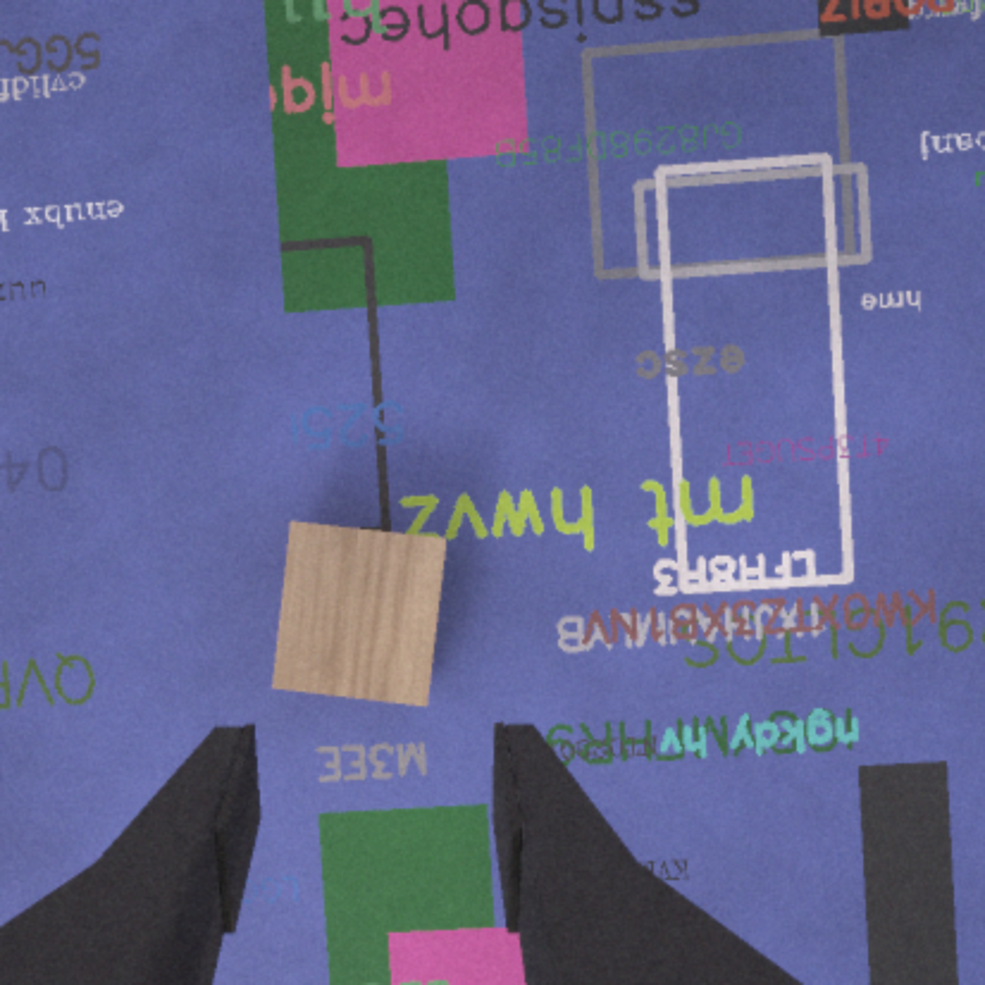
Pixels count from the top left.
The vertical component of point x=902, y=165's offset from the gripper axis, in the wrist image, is nine centimetres up.
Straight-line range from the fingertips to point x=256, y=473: fifteen centimetres.
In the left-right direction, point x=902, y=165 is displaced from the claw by fourteen centimetres right.
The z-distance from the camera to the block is twenty-six centimetres.
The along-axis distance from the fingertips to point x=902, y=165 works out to seventeen centimetres.
